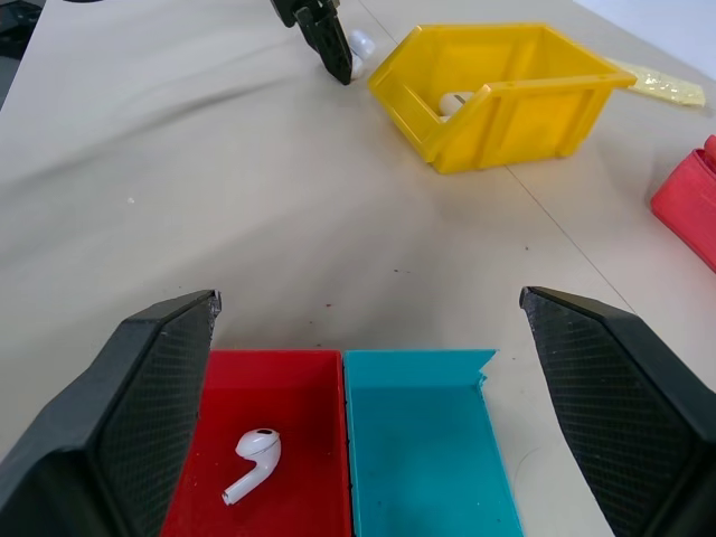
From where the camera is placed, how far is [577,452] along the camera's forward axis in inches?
3.13

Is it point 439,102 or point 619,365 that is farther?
point 439,102

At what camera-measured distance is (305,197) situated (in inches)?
13.07

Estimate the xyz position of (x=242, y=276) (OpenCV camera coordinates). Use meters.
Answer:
(-0.069, 0.005, 0.276)

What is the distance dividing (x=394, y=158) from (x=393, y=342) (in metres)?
0.183

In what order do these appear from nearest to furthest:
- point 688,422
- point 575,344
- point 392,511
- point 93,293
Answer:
point 688,422 → point 575,344 → point 392,511 → point 93,293

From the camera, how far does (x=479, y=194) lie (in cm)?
36.3

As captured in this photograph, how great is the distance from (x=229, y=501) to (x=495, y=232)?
254mm

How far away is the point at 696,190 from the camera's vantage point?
0.346 metres

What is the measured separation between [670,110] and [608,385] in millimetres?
588

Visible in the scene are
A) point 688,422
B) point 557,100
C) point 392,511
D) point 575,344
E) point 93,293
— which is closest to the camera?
point 688,422

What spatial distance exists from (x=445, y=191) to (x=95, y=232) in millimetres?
256

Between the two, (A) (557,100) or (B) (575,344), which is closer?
(B) (575,344)

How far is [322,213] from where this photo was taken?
0.322m

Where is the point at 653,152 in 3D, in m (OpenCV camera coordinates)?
(0.305, -0.117, 0.445)

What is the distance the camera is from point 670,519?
60 mm

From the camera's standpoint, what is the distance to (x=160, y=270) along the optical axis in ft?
0.898

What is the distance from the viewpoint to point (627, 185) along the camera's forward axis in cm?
40.2

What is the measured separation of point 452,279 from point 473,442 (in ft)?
0.367

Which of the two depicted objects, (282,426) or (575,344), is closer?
(575,344)

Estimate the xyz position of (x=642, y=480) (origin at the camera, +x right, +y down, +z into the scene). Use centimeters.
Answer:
(4.2, 3.1, 6.4)

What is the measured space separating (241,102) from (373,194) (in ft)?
0.555

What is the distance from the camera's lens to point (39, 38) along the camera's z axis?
0.457 m
